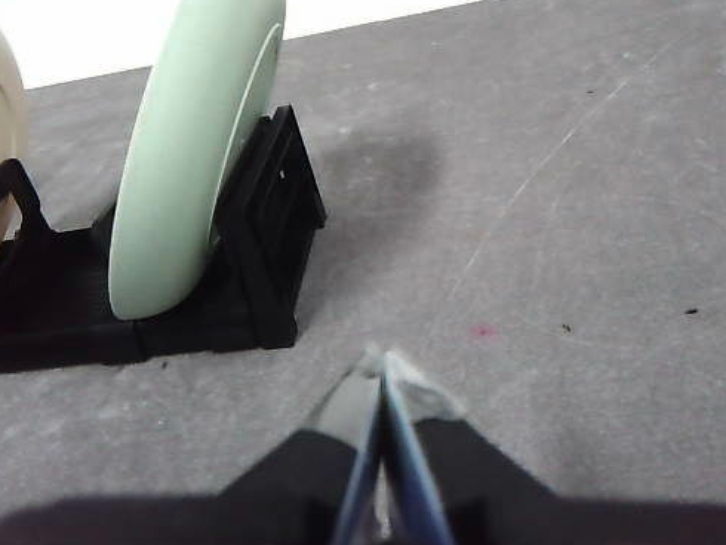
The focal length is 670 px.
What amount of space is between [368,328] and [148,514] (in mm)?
274

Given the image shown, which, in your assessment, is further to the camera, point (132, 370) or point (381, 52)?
point (381, 52)

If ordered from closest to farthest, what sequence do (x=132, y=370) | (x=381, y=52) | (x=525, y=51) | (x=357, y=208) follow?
(x=132, y=370)
(x=357, y=208)
(x=525, y=51)
(x=381, y=52)

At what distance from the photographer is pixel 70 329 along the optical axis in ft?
1.141

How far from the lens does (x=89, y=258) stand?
438mm

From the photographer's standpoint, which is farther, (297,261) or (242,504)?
(297,261)

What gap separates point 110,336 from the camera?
344 millimetres

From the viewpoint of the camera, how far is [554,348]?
290mm

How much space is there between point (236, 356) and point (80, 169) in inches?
12.94

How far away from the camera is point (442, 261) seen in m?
0.358

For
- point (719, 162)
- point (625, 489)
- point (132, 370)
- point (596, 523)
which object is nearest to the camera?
point (596, 523)

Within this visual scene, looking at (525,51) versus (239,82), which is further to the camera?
(525,51)

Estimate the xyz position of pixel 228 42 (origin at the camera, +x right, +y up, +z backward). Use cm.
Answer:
(-5.0, 8.7, -24.9)

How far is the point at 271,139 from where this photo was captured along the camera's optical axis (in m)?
0.319

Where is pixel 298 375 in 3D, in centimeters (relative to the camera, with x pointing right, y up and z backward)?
(-3.0, -4.8, -31.5)

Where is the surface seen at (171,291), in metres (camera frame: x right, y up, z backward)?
(-0.084, -0.008, -0.296)

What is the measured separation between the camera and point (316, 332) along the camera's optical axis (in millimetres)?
336

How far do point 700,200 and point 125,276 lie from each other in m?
0.284

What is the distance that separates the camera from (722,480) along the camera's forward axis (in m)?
0.225

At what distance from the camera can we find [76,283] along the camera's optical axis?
0.418 metres

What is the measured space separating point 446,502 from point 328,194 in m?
0.376

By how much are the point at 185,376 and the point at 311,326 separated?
0.214 ft

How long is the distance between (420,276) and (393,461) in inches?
9.71
